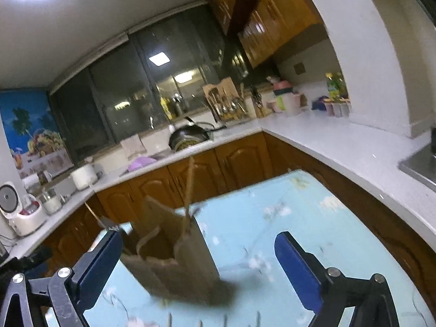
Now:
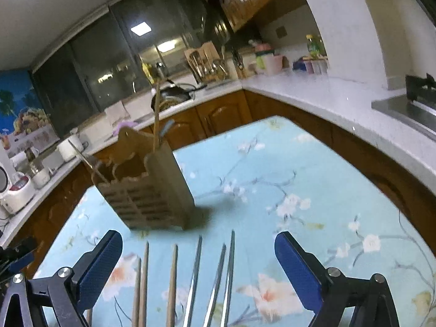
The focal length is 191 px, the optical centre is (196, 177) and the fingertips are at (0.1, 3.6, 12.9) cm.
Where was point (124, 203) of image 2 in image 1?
[146, 274]
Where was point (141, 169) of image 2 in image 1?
[169, 252]
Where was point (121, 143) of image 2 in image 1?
[145, 214]
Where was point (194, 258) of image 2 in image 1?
out of view
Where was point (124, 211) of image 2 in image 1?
[145, 279]
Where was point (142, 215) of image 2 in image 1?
[165, 288]
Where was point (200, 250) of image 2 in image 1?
out of view
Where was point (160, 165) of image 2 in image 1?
[190, 252]
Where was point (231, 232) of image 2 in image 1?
[256, 314]
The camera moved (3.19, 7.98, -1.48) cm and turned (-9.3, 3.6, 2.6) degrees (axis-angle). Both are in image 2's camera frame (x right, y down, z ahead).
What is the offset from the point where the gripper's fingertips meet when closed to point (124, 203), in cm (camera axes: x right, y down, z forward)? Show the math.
Same point in image 1: (146, 274)
Lens distortion: too large to triangulate
Estimated depth ≈ 32.4 cm
Right of the camera ≈ -13.0 cm
Down from the camera ≈ 4.7 cm
From the fingertips = (right, down, depth) - fingertips = (-13.0, 4.7, 32.4) - (0.1, 3.6, 12.9) = (-13.1, 1.1, 19.5) cm
Between the fingers? no
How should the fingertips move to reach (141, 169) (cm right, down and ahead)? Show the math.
Same point in image 1: (169, 252)
Lens distortion: too large to triangulate
Estimated depth ≈ 33.6 cm
Right of the camera ≈ -9.9 cm
Down from the camera ≈ -1.5 cm
From the fingertips = (right, down, depth) - fingertips = (-9.9, -1.5, 33.6) - (0.1, 3.6, 12.9) = (-10.0, -5.1, 20.7) cm
Between the fingers? no
